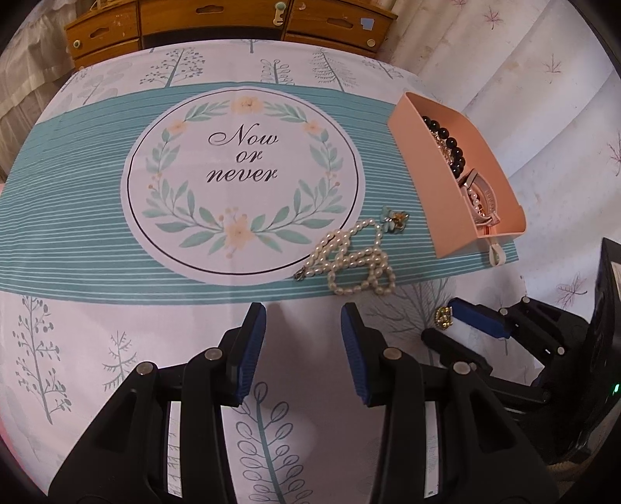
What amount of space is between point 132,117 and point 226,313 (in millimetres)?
213

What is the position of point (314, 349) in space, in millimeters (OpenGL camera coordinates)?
(6, -64, -136)

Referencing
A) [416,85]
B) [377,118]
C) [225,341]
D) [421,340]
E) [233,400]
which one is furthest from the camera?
[416,85]

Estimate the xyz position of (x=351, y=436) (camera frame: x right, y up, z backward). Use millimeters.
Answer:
(31, -127, -117)

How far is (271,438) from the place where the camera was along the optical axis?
0.355 feet

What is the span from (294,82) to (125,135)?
0.629 ft

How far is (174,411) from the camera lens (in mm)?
101

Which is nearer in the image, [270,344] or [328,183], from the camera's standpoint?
[270,344]

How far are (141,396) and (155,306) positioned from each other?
0.279ft

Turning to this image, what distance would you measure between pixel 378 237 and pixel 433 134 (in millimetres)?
176

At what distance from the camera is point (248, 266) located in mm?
145

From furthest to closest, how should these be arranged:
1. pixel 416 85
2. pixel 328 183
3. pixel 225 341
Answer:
pixel 416 85 > pixel 328 183 > pixel 225 341

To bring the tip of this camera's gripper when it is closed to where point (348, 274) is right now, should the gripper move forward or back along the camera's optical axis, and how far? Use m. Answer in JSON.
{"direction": "forward", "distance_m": 0.028}

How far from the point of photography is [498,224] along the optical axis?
219 mm

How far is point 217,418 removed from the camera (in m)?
0.05

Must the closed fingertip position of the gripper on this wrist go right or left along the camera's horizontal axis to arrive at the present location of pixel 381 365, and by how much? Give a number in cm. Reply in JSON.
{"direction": "right", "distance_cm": 2.6}

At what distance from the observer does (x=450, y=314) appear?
6.34 inches

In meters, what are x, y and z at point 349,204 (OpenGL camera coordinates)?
(0.034, 0.031, -0.181)

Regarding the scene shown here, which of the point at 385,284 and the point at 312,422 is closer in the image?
the point at 312,422

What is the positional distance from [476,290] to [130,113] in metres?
0.39

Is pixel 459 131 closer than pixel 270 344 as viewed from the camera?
No

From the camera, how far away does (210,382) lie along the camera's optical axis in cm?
6.0

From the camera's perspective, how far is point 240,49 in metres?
0.25

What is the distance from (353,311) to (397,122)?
0.21 m

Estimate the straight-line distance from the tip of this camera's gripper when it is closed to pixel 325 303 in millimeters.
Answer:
22

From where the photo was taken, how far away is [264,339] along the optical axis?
13.1 centimetres

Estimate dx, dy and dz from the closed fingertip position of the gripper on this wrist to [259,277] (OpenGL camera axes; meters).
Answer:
(-0.028, 0.014, -0.014)
